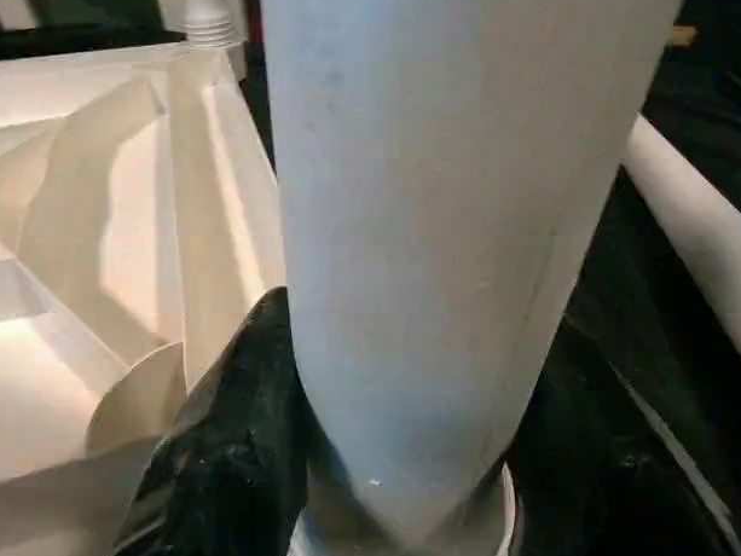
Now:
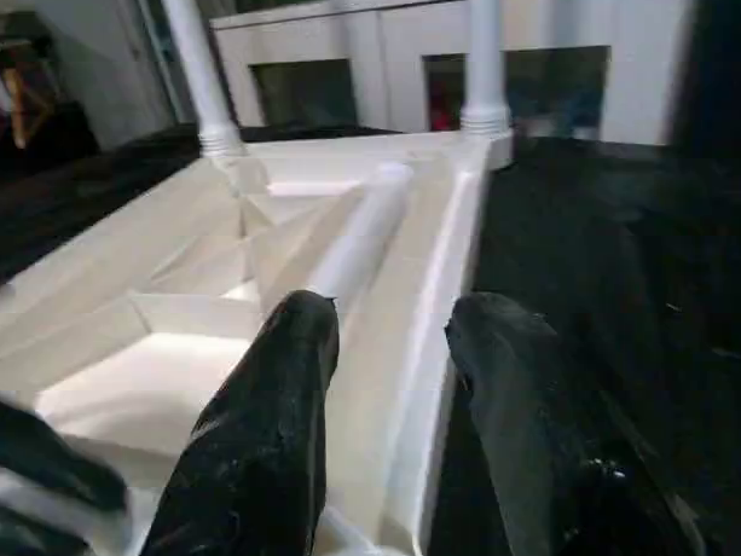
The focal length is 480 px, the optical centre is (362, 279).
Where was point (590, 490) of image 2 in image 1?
on the gripper
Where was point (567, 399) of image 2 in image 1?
on the gripper
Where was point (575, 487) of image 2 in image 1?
on the gripper
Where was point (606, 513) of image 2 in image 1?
on the gripper
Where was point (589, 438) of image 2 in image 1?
on the gripper
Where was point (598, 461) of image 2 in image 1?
on the gripper
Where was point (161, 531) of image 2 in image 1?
on the gripper
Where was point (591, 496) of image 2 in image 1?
on the gripper
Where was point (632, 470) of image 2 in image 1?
on the gripper
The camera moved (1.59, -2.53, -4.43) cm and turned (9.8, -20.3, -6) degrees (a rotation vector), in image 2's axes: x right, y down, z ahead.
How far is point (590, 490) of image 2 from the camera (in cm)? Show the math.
Match in image 1: it moves with the camera, so can't triangulate
Depth by eye ≈ 6.2 cm
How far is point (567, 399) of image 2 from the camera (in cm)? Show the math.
Match in image 1: it moves with the camera, so can't triangulate
Depth by eye ≈ 7.1 cm
